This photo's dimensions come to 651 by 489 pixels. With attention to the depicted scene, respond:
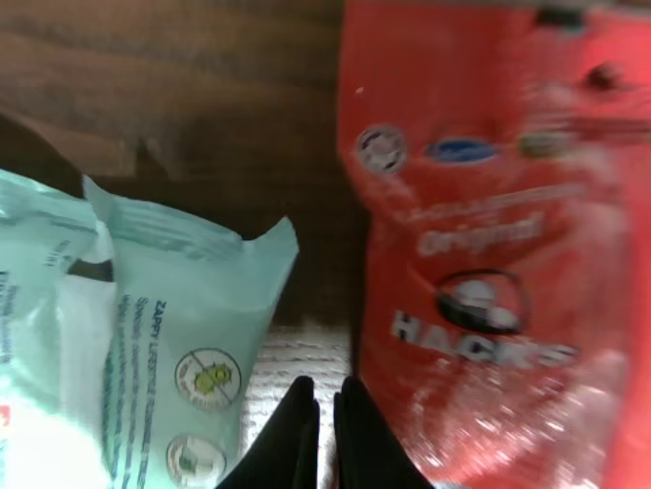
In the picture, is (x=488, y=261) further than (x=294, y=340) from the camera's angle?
No

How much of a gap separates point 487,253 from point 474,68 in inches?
1.65

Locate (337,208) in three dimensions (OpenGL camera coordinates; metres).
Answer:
(0.003, 0.009, -0.109)

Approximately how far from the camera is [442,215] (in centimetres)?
9.2

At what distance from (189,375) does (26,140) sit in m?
0.07

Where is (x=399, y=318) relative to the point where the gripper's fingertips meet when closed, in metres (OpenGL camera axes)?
(0.018, 0.018, -0.002)

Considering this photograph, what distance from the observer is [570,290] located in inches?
3.53

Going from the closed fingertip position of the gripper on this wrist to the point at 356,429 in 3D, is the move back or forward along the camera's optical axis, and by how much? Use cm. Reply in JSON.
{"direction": "back", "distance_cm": 2.6}

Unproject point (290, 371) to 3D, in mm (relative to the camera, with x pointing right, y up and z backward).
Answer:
(-9, -33, -116)

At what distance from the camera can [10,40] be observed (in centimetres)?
9.8

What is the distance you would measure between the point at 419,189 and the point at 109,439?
3.23 inches

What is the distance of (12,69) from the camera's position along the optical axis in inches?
3.90

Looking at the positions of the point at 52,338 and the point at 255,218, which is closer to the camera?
the point at 52,338

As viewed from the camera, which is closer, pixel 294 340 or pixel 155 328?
pixel 155 328

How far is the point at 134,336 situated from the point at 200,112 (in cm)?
5.3

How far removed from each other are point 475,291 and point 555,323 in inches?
0.69

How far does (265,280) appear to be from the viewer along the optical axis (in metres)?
0.09

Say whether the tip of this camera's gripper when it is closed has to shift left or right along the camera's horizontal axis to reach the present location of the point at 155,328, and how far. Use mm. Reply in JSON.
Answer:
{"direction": "left", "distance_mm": 31}

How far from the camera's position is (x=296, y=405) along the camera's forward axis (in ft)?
0.26

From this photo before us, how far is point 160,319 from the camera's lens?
8.4cm

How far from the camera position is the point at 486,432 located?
94 mm

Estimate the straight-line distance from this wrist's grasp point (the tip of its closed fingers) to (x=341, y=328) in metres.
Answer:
0.02

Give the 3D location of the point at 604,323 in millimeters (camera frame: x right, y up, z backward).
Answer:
(57, -16, -90)

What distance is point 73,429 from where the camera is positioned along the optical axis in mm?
88
